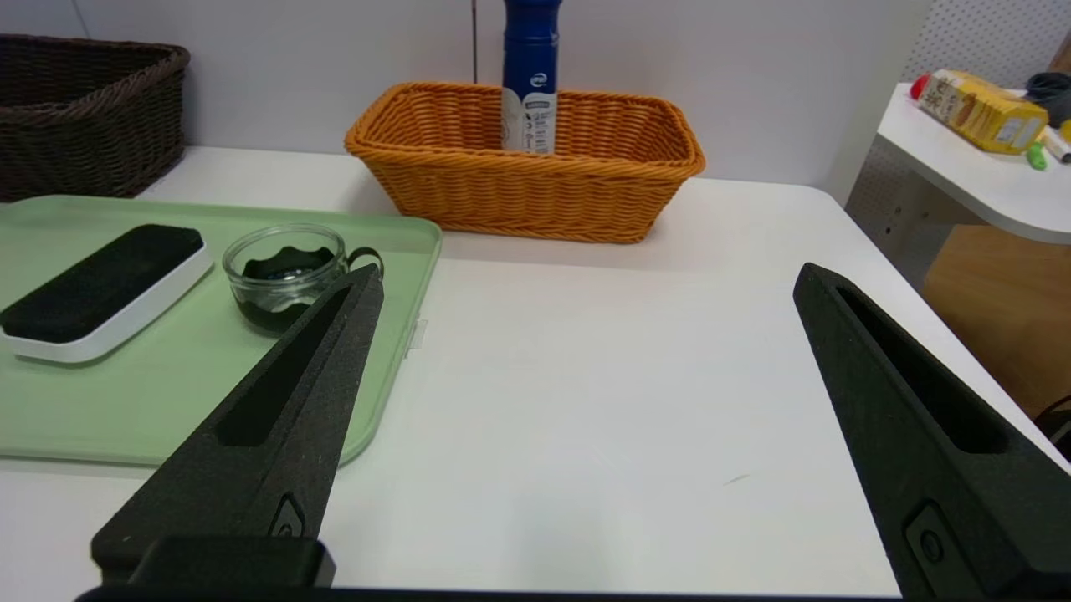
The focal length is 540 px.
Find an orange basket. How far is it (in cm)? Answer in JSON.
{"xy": [586, 193], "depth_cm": 44.7}
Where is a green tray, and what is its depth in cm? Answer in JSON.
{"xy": [113, 408], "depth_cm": 31.2}
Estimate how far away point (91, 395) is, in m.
0.319
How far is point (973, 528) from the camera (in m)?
0.066
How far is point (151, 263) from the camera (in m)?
0.374
